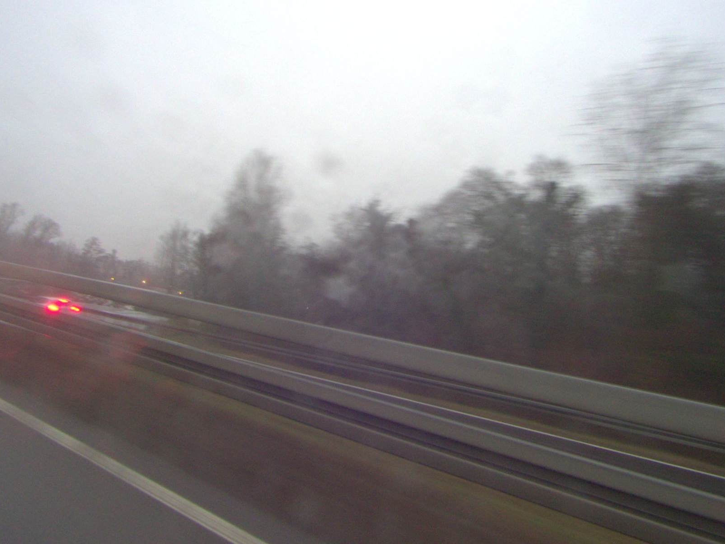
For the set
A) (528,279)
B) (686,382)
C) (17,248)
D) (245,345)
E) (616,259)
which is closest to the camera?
(245,345)

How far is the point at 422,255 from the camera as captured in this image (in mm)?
45198

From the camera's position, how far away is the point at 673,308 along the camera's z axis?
23.9 meters

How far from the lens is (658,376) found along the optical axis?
19.0 meters

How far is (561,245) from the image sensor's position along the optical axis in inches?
1344

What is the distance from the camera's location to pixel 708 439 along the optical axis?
1527 cm

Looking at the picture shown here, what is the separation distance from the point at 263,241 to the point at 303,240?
6.88 m

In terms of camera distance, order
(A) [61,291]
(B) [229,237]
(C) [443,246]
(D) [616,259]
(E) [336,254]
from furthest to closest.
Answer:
(B) [229,237] > (C) [443,246] > (E) [336,254] > (D) [616,259] > (A) [61,291]

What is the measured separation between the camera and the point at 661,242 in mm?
22395

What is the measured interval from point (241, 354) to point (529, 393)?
1380 centimetres

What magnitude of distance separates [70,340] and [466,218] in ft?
171

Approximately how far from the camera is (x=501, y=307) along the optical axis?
37104mm

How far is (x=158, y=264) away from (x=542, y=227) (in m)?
43.5

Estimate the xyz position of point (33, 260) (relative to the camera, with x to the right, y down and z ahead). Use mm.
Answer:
(-4631, -155, 6151)

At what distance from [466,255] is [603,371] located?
2065 centimetres

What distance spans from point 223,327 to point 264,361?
18.3m

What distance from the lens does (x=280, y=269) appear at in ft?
187

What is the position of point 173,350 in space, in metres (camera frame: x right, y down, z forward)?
(-11.95, 4.76, 27.81)

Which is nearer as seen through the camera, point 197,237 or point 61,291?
point 61,291

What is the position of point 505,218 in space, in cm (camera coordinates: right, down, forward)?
(1727, -627, 5502)

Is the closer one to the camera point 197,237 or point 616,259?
point 616,259

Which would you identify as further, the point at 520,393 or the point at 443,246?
the point at 443,246

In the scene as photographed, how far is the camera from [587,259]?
27087 millimetres
